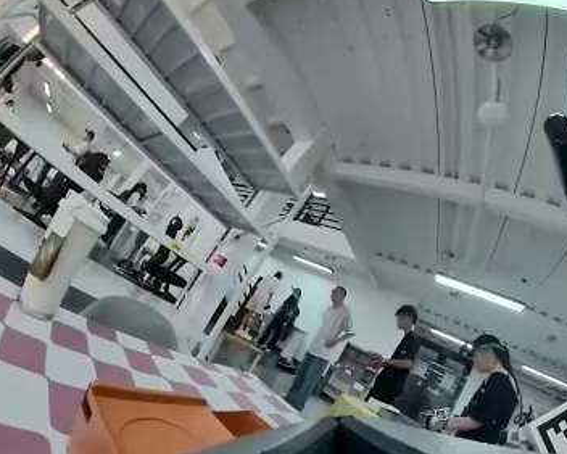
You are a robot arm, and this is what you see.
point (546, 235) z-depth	1620 mm.
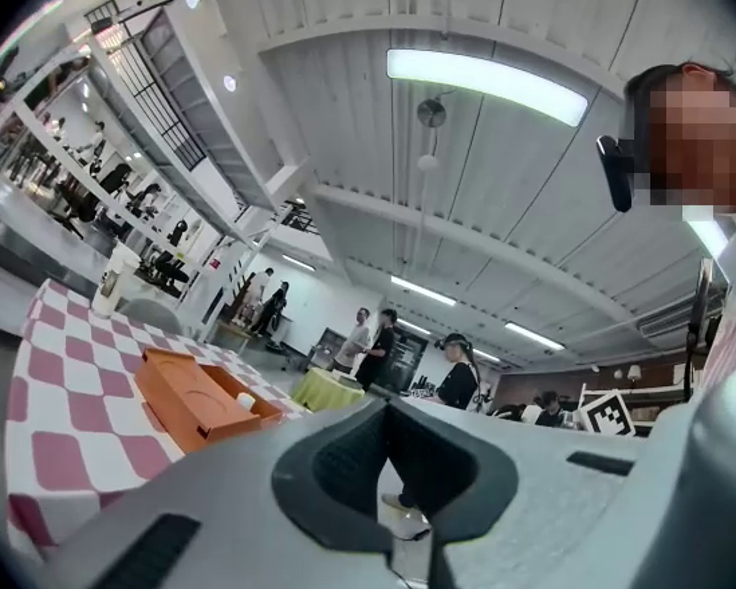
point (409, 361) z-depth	5446 mm.
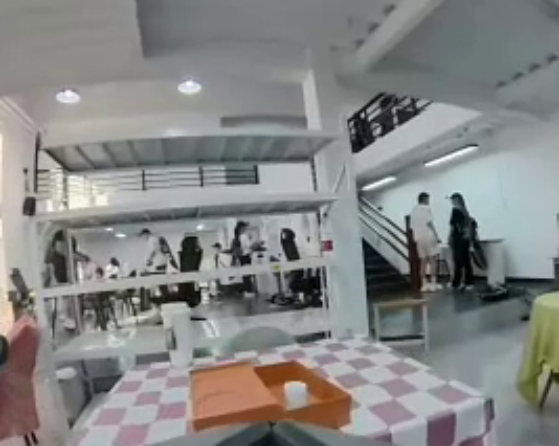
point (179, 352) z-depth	873 mm.
